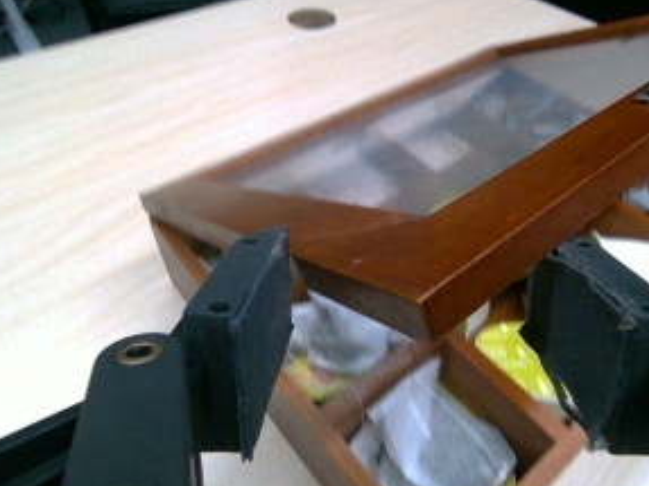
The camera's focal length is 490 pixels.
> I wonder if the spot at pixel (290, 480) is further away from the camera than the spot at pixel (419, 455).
Yes.
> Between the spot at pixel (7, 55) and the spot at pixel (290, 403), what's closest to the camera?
The spot at pixel (290, 403).
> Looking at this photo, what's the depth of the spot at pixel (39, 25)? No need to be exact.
Approximately 181 centimetres.
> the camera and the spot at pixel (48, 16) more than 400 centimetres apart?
No.
